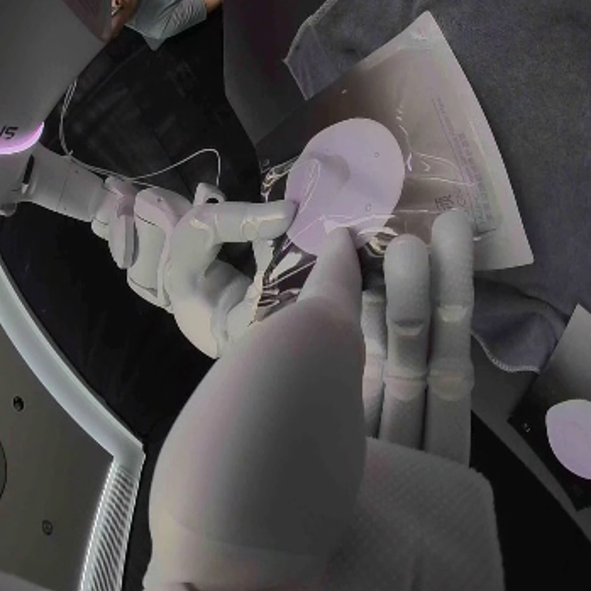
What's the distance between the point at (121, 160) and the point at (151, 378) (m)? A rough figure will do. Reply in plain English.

roughly 1.0 metres

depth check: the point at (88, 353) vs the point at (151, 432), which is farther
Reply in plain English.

My answer is the point at (151, 432).

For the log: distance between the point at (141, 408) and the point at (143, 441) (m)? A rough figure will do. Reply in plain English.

About 0.3 metres apart.

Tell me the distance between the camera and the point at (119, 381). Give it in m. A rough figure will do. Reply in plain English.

Depth: 1.2 metres.

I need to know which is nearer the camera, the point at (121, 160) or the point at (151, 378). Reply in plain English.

That's the point at (121, 160).

